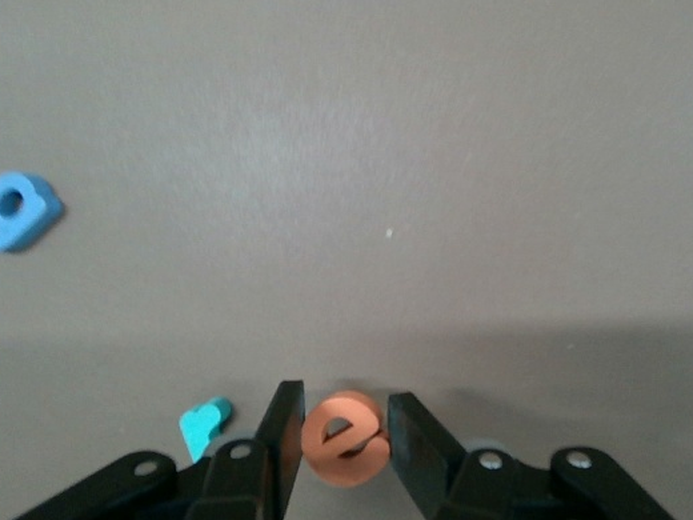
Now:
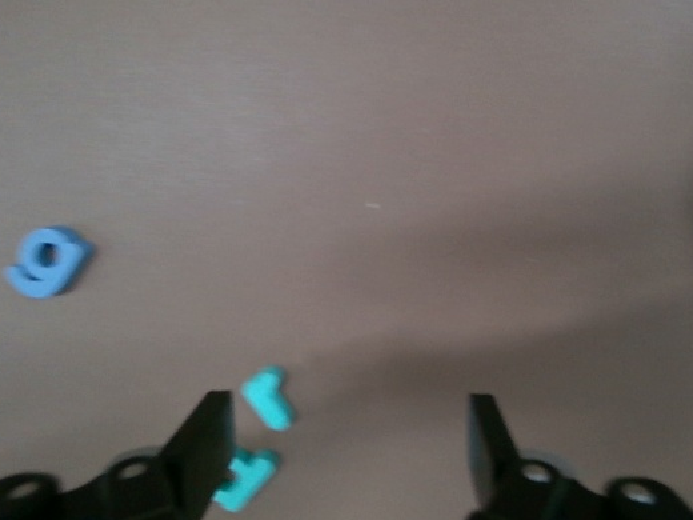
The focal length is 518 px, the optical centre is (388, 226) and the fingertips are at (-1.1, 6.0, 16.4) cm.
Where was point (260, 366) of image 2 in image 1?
[212, 394]
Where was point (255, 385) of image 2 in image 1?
[196, 417]
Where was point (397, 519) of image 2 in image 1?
out of view
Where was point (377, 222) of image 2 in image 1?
[391, 252]
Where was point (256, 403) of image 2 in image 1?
[191, 440]
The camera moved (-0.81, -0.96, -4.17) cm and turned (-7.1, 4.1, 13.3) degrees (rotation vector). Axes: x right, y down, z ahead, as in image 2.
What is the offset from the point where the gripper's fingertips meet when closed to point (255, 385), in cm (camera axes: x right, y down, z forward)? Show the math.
Match in image 1: (196, 417)
Lens distortion: small
Without the rotation = (196, 417) rotated by (7.1, -4.1, -13.3) degrees = (204, 393)
Parallax in x = 204 - 255 = -51 px
Pixels from centre = 204 - 388 = -184 px
Depth = (focal length * move right - pixels from centre * move ahead) / parallax = (518 * (-0.81) - (-184) * (-4.17)) / (-51) = (-419.58 - 767.28) / (-51) = -1186.86 / (-51) = 23.3 cm
Right of the camera = (x - centre x) * depth / focal length = (255 - 388) * 23.3 / 518 = -6.0 cm
Down from the camera = (y - centre y) * depth / focal length = (385 - 226) * 23.3 / 518 = 7.2 cm
From the fingertips = (right, down, depth) - fingertips = (-6.0, 7.2, 23.3) - (-1.1, 6.0, 16.4) = (-4.9, 1.2, 6.9) cm
Is that point where the fingertips would close? no
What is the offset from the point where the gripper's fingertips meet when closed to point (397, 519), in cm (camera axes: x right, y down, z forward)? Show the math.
Match in image 1: out of view, so can't triangulate
Estimated depth ~ 24.0 cm
Right of the camera = (x - centre x) * depth / focal length = (397 - 388) * 24.0 / 518 = 0.4 cm
Down from the camera = (y - centre y) * depth / focal length = (519 - 226) * 24.0 / 518 = 13.6 cm
From the fingertips = (right, down, depth) - fingertips = (0.4, 13.6, 24.0) - (-1.1, 6.0, 16.4) = (1.5, 7.6, 7.6) cm
Is that point where the fingertips would close? no
